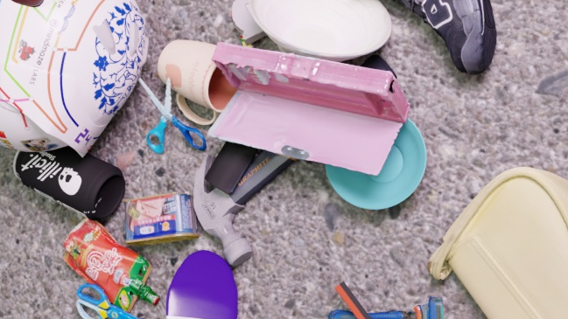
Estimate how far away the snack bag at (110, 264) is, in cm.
109.6
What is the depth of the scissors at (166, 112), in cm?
107.0
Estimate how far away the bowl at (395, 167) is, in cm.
96.5
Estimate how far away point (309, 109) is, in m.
0.889
